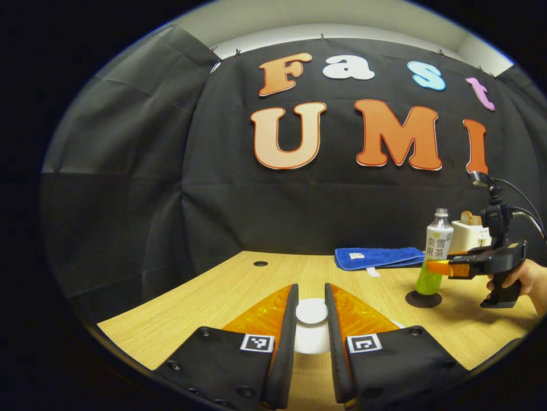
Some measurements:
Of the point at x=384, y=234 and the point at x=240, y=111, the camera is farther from the point at x=240, y=111.
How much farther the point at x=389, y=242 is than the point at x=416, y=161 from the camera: 9.0 cm.
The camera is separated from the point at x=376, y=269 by 51.3 cm.
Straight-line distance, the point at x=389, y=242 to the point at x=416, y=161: 38.4 cm.
